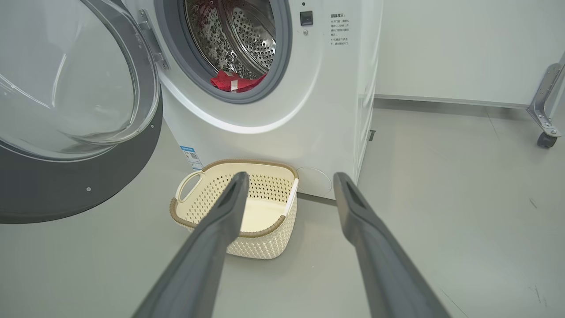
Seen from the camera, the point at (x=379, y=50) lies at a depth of 83.1 cm.
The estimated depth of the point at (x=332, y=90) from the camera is 41.0 cm.
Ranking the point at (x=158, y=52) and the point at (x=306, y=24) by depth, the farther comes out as the point at (x=158, y=52).
